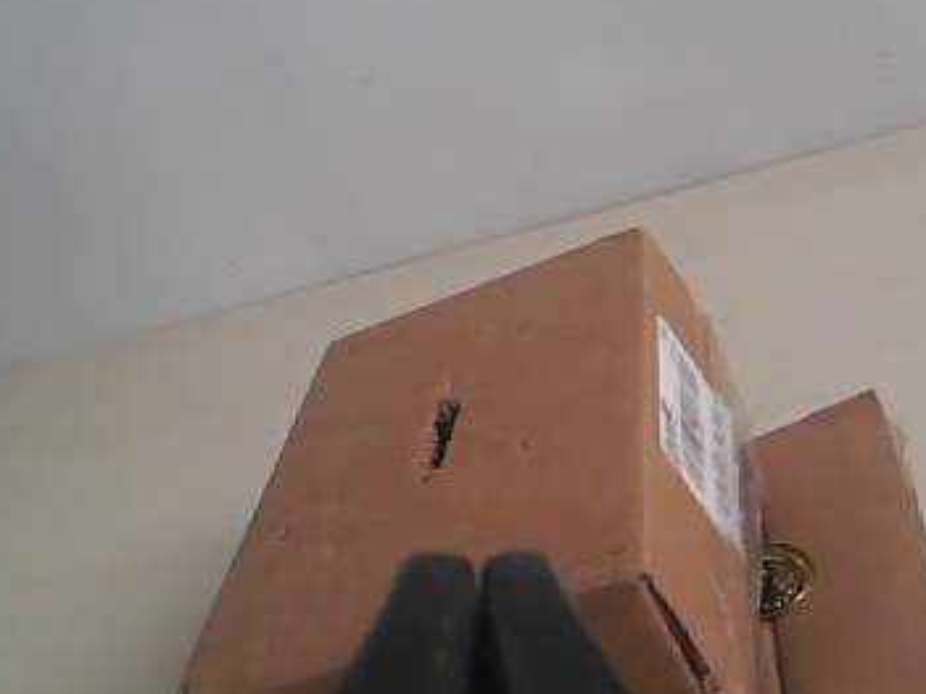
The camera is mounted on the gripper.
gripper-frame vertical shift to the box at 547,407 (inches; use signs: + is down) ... 3.6
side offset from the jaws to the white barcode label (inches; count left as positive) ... -2.8
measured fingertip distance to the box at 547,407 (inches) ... 10.1
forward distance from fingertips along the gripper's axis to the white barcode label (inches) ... 9.3
